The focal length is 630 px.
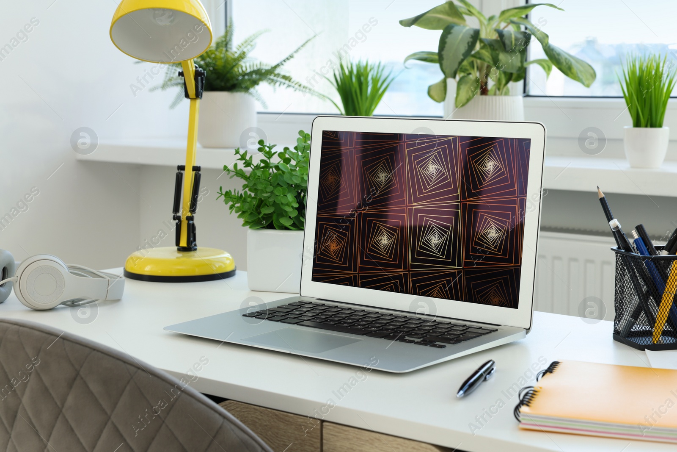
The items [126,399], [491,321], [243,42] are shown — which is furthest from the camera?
[243,42]

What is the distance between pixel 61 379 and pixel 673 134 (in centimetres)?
153

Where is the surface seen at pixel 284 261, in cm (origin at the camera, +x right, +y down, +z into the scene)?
(-9, 6, 108)

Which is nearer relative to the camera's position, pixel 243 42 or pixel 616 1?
pixel 616 1

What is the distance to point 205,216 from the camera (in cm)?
227

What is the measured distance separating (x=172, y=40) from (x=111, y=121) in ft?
3.95

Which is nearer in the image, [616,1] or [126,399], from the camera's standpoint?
[126,399]

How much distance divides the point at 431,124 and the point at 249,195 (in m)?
0.37

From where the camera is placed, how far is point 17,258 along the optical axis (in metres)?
1.94

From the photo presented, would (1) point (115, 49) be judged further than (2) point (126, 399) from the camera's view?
Yes

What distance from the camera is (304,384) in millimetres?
644

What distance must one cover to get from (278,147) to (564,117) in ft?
2.99

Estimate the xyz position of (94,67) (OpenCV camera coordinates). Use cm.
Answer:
(-81, -53, 211)

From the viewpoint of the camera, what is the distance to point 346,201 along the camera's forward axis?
972 mm

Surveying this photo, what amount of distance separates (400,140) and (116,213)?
5.30 ft

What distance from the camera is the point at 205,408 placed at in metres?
0.49

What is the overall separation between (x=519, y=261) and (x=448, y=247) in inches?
4.0

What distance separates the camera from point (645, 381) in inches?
24.9

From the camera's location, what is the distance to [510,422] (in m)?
0.55

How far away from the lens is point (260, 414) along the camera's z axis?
0.64m

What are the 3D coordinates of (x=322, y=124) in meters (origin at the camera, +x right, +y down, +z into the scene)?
(-0.03, -0.16, 1.01)

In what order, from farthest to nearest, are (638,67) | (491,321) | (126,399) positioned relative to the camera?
(638,67) > (491,321) > (126,399)

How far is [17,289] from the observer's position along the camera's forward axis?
94 cm
